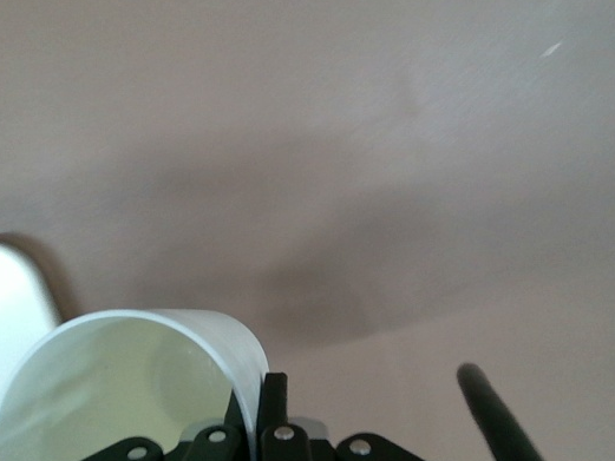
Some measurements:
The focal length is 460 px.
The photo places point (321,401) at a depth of two hundred seventy-one millimetres.
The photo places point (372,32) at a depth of two hundred thirty-three millimetres.
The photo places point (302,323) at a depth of two hundred sixty-two millimetres.
